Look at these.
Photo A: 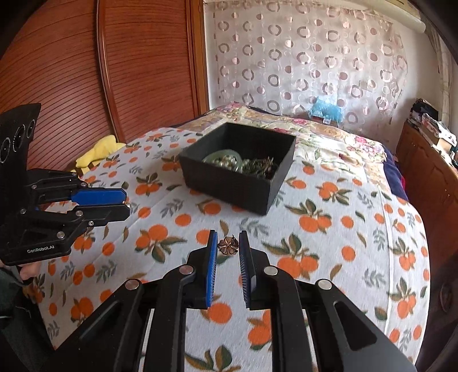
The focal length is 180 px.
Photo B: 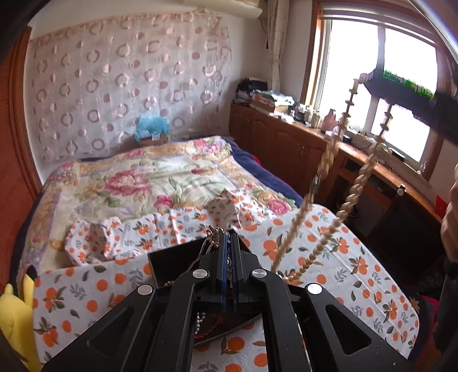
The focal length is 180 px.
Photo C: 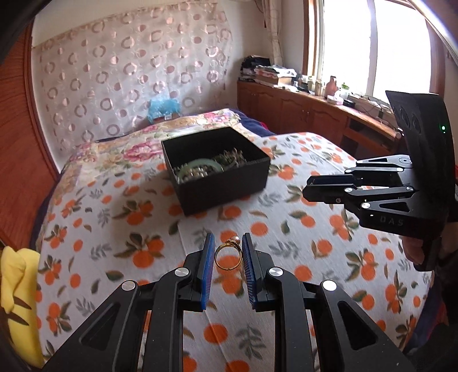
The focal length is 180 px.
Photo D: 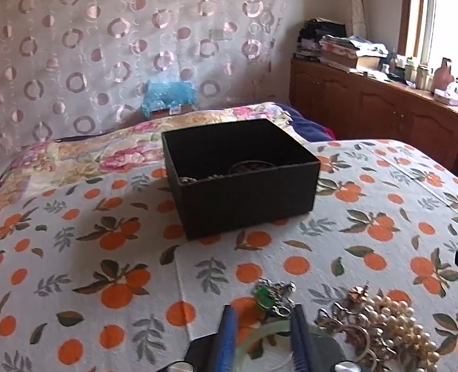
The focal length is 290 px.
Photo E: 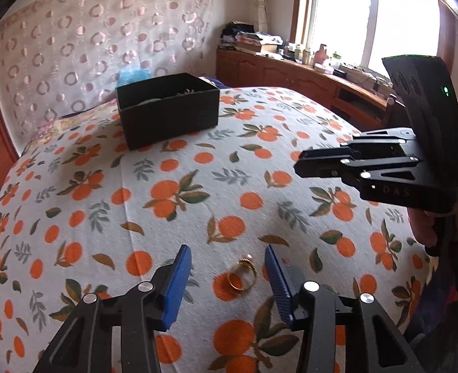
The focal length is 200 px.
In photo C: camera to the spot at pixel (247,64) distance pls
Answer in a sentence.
The camera sees the spot at pixel (247,64) at a depth of 173.2 centimetres.
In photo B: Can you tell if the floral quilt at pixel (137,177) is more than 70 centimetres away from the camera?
yes
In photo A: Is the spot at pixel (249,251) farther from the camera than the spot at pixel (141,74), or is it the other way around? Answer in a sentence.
Of the spot at pixel (249,251) and the spot at pixel (141,74), the one sitting further away is the spot at pixel (141,74).
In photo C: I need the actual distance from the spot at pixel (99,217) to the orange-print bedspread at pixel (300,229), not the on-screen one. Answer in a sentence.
The Euclidean distance from the spot at pixel (99,217) to the orange-print bedspread at pixel (300,229) measures 29.4 centimetres.
